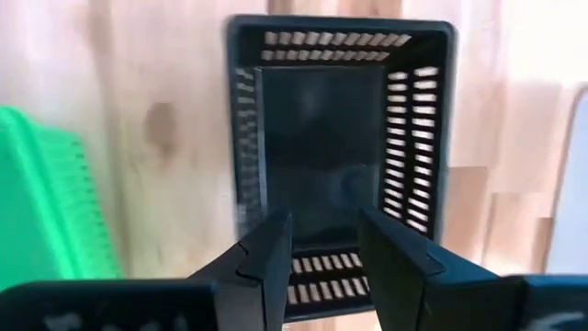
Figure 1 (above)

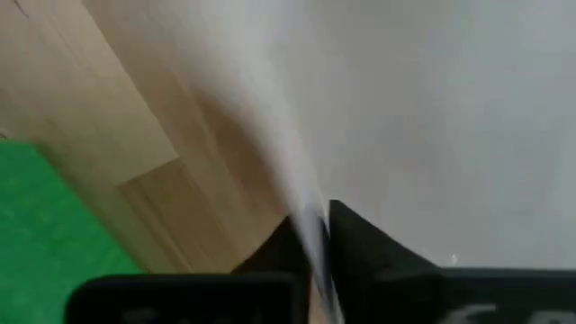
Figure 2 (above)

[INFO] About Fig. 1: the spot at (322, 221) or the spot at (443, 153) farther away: The spot at (322, 221)
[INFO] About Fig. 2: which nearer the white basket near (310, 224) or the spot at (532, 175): The white basket near (310, 224)
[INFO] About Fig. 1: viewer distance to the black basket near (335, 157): 205 millimetres
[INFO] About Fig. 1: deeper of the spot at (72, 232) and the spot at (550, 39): The spot at (550, 39)
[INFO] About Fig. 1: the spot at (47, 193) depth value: 128 millimetres
